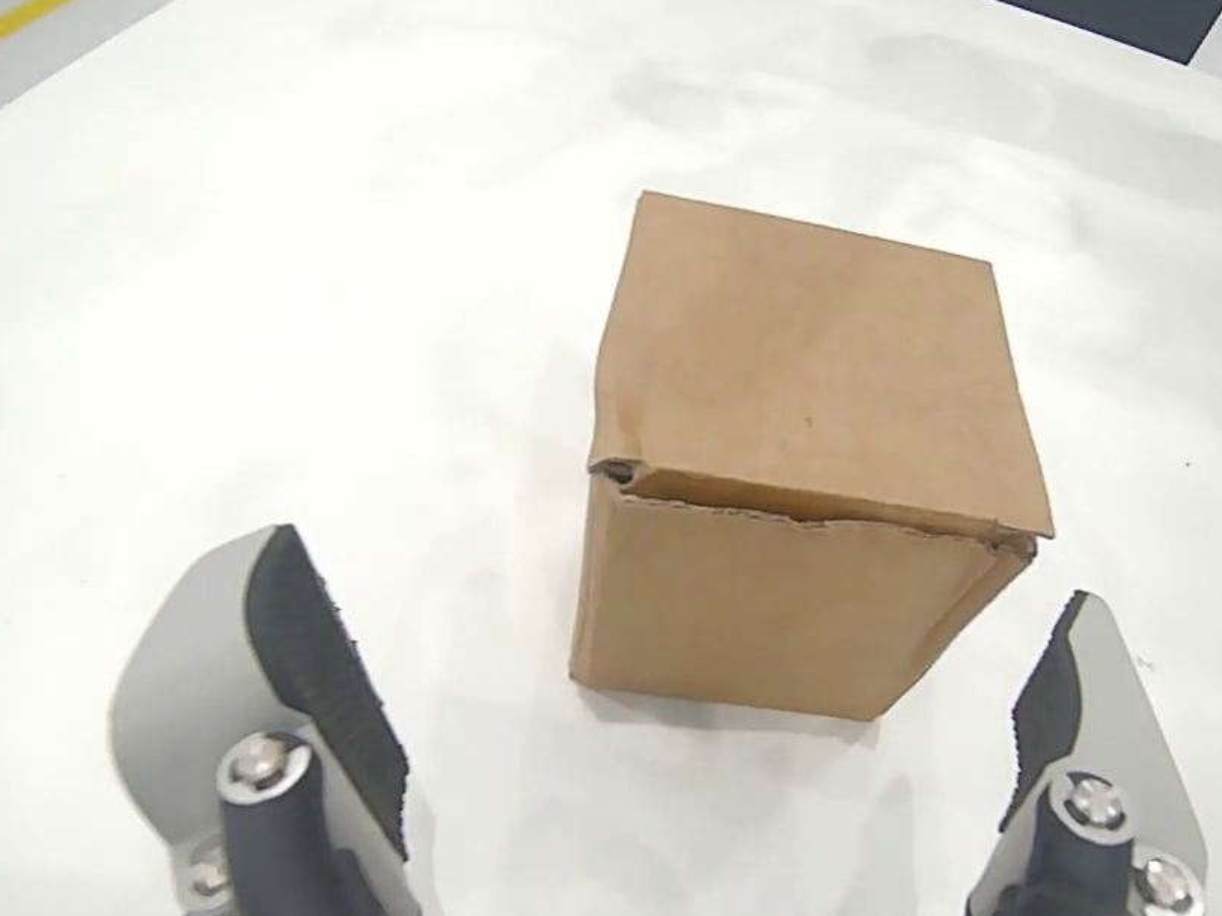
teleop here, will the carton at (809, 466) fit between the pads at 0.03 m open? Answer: no
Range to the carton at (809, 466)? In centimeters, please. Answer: roughly 11.6 cm
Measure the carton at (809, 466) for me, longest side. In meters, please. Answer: roughly 0.109 m
